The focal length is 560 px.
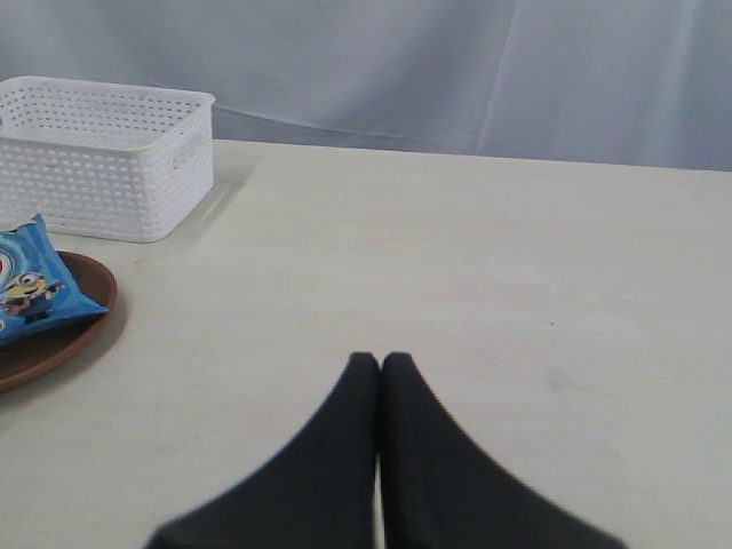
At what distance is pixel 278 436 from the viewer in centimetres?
33.0

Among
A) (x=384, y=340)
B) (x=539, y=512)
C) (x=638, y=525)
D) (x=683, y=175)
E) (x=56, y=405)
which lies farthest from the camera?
(x=683, y=175)

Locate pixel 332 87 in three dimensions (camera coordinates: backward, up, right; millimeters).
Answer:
(-866, 253, -50)

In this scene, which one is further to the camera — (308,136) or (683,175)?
(308,136)

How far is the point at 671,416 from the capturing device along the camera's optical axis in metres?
0.354

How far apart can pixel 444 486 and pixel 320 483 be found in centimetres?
1.5

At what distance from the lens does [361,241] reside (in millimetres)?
513

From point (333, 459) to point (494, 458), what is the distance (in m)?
0.275

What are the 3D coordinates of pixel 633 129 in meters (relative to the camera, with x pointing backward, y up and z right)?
(-0.835, 0.180, 0.394)

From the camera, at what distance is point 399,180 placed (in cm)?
62.1

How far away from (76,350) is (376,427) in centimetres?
32.8

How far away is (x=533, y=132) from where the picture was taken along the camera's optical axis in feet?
2.777

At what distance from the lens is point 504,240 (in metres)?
0.524

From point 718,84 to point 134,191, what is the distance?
78.1 centimetres

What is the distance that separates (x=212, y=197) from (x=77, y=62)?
0.515m

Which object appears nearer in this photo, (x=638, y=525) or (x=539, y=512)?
(x=539, y=512)

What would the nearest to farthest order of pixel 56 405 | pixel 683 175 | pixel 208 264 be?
pixel 56 405
pixel 208 264
pixel 683 175

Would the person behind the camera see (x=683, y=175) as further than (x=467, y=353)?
Yes

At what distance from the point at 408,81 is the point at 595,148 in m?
0.298

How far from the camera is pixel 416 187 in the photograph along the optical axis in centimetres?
60.9

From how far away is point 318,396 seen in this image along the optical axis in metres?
0.357

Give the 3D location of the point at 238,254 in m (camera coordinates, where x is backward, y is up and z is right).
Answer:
(-0.488, -0.002, -0.109)

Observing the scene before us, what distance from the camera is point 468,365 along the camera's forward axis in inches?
15.16
